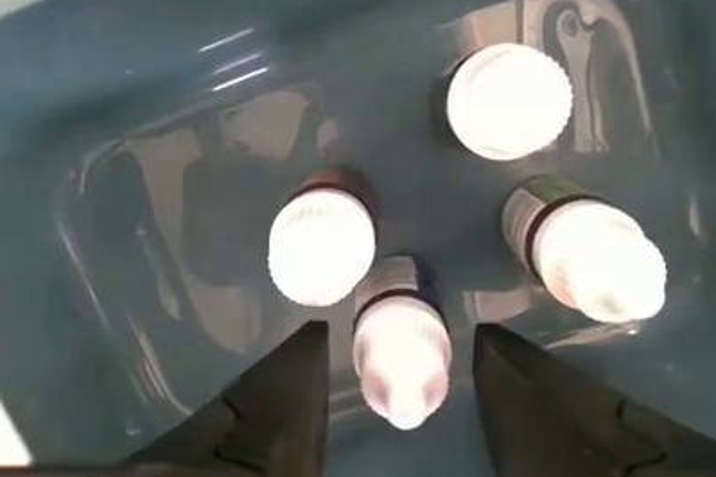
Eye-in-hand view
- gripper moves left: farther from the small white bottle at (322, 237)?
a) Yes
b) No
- b)
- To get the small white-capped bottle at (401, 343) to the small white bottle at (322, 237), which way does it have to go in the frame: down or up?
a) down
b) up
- b)
